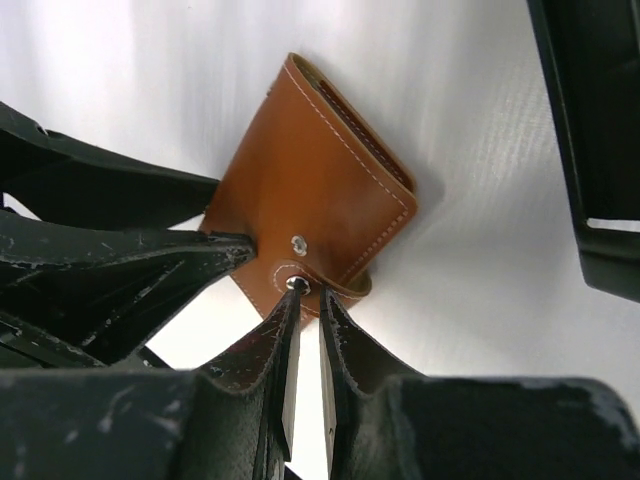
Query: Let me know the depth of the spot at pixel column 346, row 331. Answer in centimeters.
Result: Approx. 10.0 cm
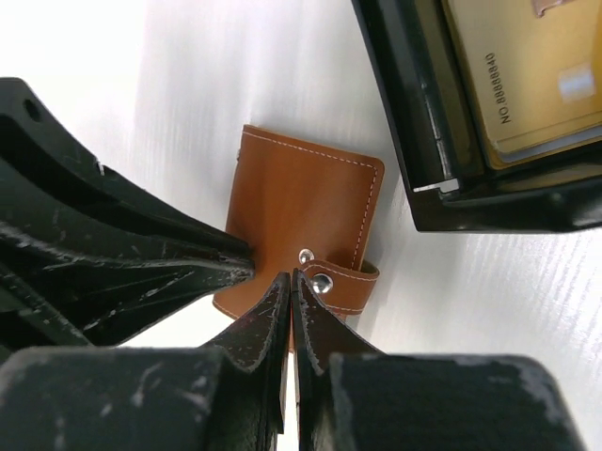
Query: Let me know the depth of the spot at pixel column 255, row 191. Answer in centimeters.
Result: Approx. 18.9 cm
